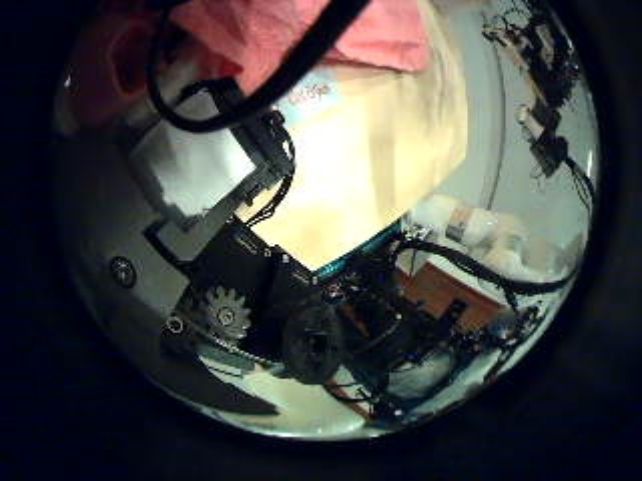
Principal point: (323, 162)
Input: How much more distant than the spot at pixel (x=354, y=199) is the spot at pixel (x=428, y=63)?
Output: 3.8 centimetres
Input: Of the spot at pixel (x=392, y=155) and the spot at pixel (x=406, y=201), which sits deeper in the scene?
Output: The spot at pixel (x=406, y=201)
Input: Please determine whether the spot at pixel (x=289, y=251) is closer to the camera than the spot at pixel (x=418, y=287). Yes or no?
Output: Yes
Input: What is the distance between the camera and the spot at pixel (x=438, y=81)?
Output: 27.4 centimetres
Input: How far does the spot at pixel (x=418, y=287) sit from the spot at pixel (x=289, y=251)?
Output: 153.7 centimetres
